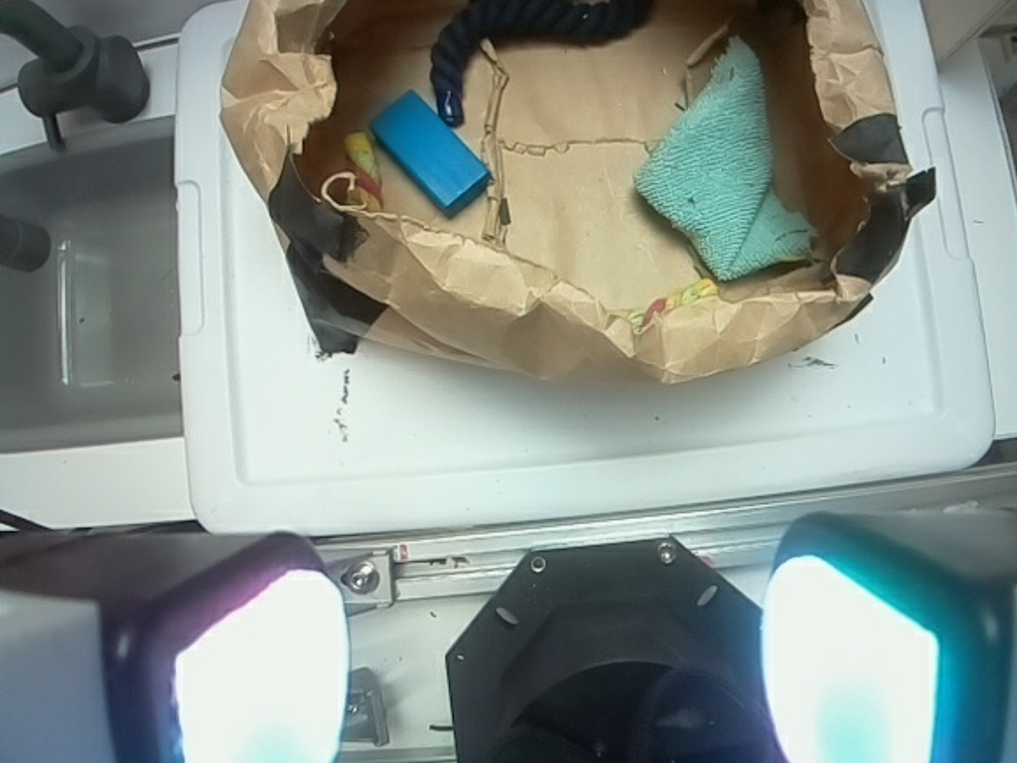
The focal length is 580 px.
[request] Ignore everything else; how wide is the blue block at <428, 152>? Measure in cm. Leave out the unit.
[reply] 3.1
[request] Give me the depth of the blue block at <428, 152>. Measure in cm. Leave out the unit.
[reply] 29.2
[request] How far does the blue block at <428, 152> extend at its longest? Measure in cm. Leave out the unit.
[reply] 6.6
